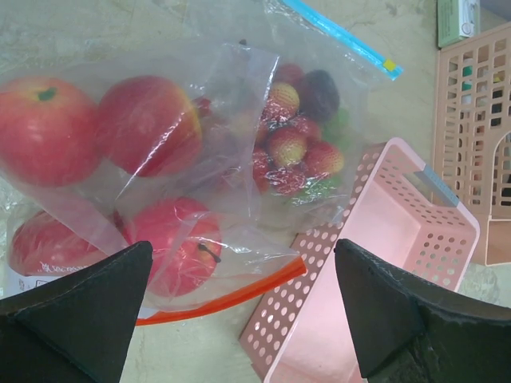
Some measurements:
**what sideways move puts the gripper in line with the pink basket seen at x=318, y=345 in mm? A rough figure will do.**
right: 85 mm

**How far forward of the tool tip is the pink basket, along the tool axis in mm? A rough figure will do.**
44 mm

